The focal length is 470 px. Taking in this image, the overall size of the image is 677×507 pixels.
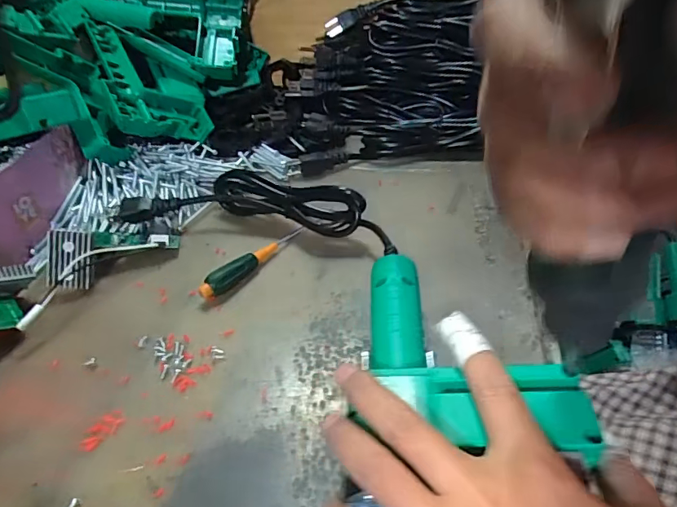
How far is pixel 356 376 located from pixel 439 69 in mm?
445

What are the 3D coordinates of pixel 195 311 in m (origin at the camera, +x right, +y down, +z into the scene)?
(-0.110, 0.045, 0.361)

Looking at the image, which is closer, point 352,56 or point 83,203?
point 83,203

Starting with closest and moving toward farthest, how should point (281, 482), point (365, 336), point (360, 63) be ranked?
point (281, 482) → point (365, 336) → point (360, 63)

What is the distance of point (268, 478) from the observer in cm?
25.4

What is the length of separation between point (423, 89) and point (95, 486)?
50.9 centimetres

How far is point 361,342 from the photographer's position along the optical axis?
32.0 centimetres

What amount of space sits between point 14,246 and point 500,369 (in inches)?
16.06

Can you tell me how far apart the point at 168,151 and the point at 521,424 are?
469 millimetres

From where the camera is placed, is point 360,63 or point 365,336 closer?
point 365,336

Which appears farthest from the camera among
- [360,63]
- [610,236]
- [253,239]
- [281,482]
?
[360,63]

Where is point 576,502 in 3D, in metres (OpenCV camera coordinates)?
(0.081, 0.085, 0.161)

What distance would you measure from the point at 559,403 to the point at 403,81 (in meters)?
0.450

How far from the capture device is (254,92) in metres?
0.611

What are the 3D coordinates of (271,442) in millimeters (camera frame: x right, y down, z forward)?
(-39, 108, 269)

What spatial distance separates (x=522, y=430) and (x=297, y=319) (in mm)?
189

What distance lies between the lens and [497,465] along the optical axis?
0.597 feet

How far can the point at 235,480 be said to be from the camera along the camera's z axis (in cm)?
25.4

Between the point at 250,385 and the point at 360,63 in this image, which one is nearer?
the point at 250,385

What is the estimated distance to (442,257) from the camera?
387mm

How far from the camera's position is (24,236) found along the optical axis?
16.29 inches

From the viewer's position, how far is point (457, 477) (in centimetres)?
18.0

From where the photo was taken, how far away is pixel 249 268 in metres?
0.379
